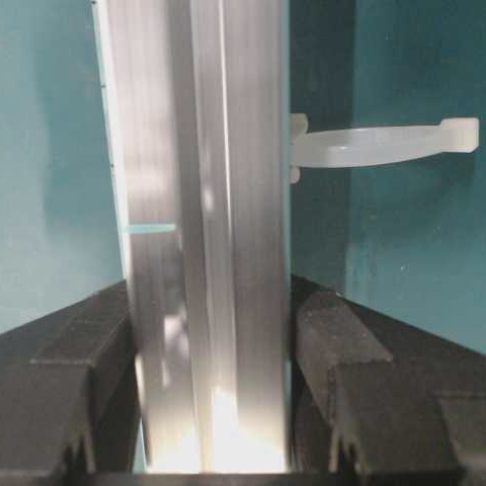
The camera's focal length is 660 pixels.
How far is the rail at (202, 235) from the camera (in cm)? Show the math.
Physical size ≈ 3.0 cm
Edge pixels: (120, 237), (287, 234)
Size in pixels = sqrt((287 - 120)^2 + (237 - 234)^2) = 167 px
Depth = focal length * physical size / size in pixels = 660 * 3.0 / 167 = 11.9 cm
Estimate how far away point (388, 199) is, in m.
0.178
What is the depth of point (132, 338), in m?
0.121
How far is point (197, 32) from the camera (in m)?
0.108
